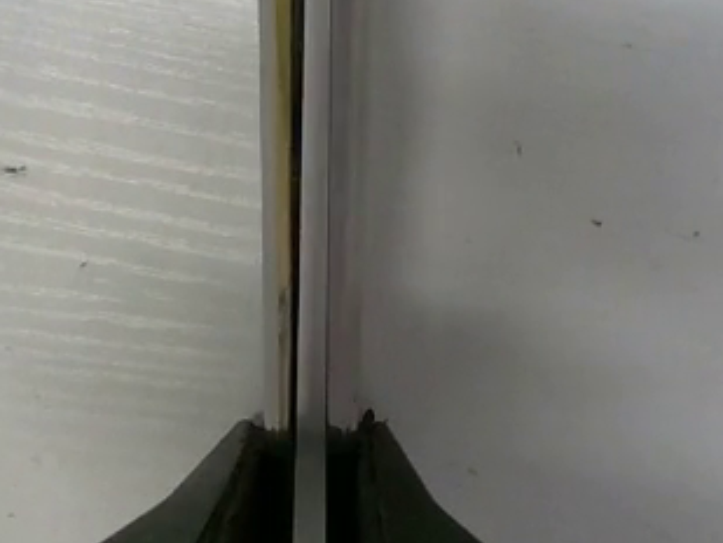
| the thin metal spatula @ (x=310, y=118) camera depth (mm) | 131 |
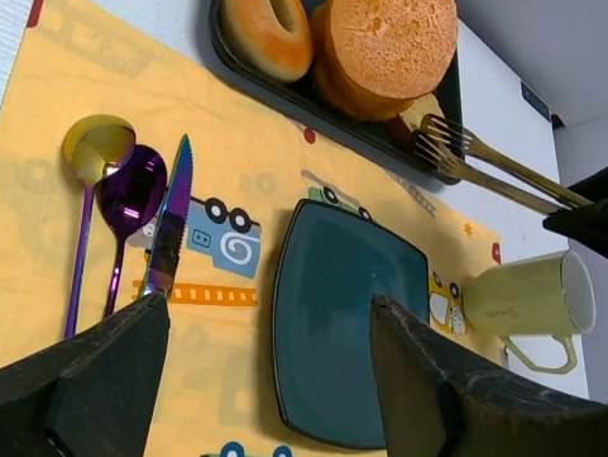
| the plate @ (x=345, y=320) camera depth (mm) | 396 |
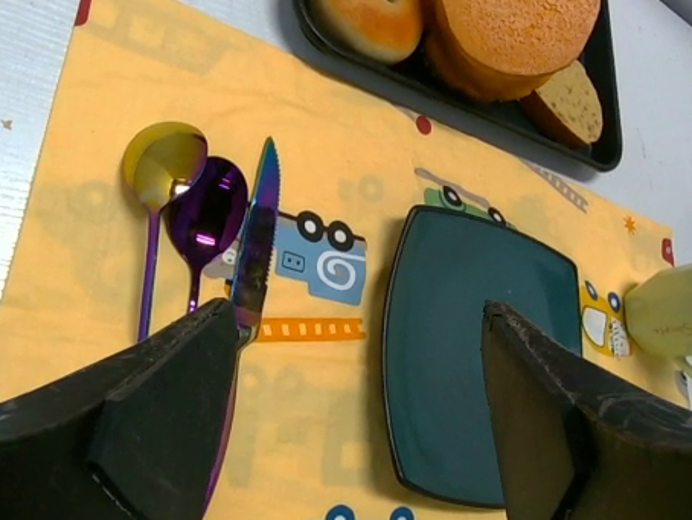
| the knife @ (x=256, y=234) camera depth (mm) | 333 |
